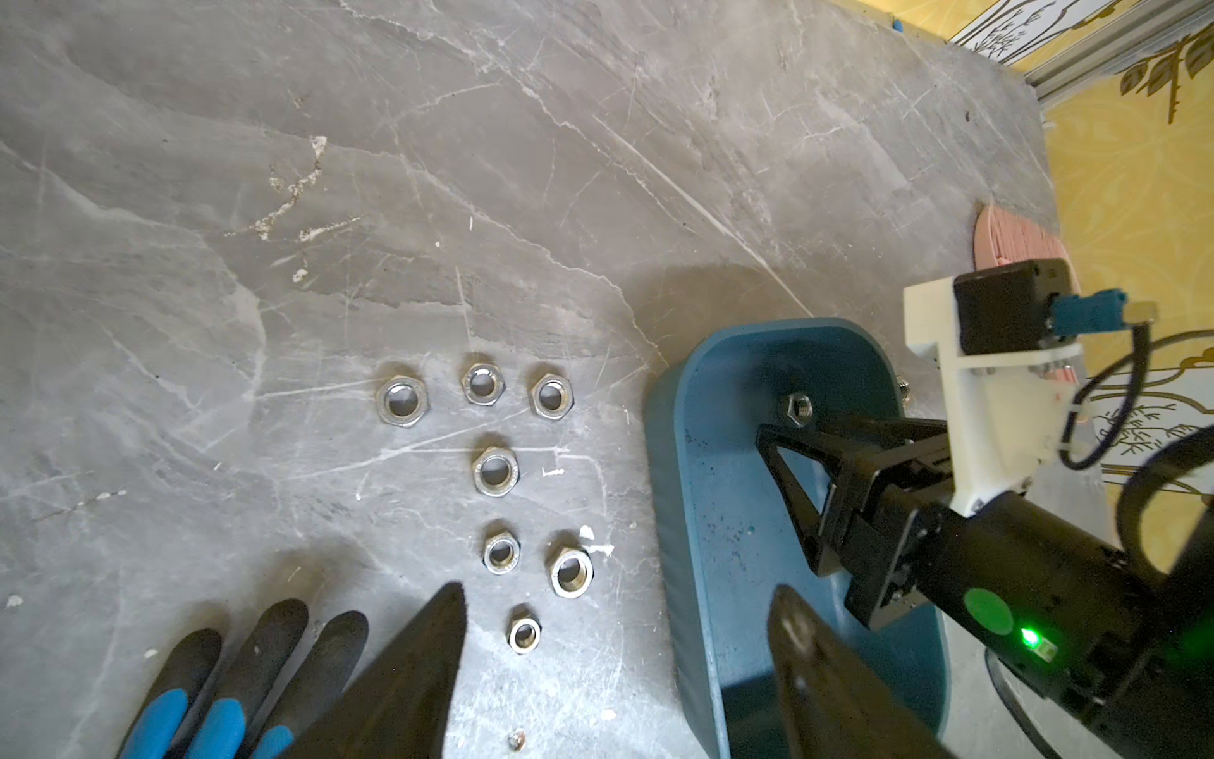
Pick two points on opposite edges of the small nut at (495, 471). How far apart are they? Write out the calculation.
True size ≈ 2.5 cm
Endpoints: (472, 471), (518, 471)
Size in pixels = 518 − 472 = 46 px
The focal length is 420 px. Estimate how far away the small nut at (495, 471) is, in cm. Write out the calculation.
Distance = focal length × true size ÷ size in pixels = 420 × 2.5 ÷ 46 = 22.8 cm
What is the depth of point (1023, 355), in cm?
15.6
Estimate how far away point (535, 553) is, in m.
0.24
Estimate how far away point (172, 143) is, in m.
0.20
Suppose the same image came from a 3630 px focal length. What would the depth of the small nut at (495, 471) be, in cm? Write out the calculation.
Distance = focal length × true size ÷ size in pixels = 3630 × 2.5 ÷ 46 = 197.3 cm
